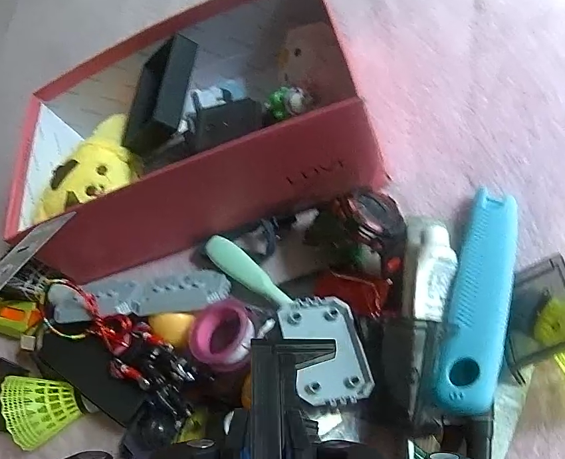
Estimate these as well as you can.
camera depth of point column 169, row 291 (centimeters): 34.1
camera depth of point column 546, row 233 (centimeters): 29.2
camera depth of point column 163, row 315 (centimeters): 32.7
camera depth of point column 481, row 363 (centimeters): 23.6
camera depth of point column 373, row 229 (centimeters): 28.3
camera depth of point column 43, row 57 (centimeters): 64.3
